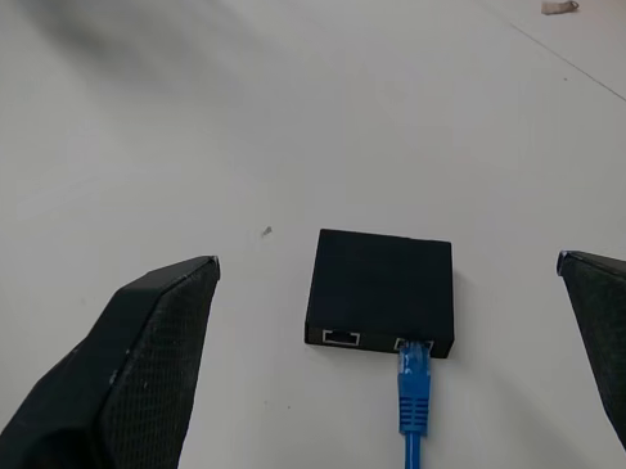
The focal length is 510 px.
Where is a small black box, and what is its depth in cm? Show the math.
Pixel: (381, 294)
Opposite edges: (312, 285), (452, 301)
Span in the image = √((452 - 312)² + (301 - 285)²) = 141 px
Real span ≈ 5.3 cm
Distance = focal length × real span / span in the image = 510 × 5.3 / 141 = 19.2 cm
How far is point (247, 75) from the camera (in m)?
0.30
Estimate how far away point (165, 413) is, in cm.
7.3
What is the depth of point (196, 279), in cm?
8.9
